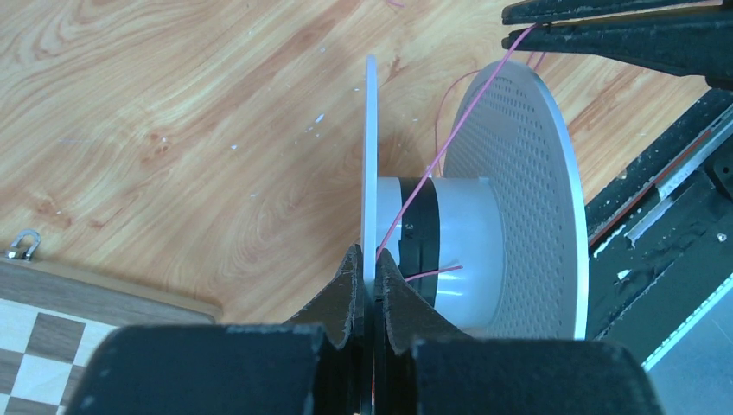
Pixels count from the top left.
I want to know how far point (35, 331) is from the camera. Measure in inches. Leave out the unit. 10
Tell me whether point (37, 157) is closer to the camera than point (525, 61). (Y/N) Y
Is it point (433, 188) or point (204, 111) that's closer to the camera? point (433, 188)
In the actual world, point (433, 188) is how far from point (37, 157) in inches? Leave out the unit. 11
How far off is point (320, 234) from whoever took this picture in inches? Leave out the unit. 12
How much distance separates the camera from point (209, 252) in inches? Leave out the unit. 11
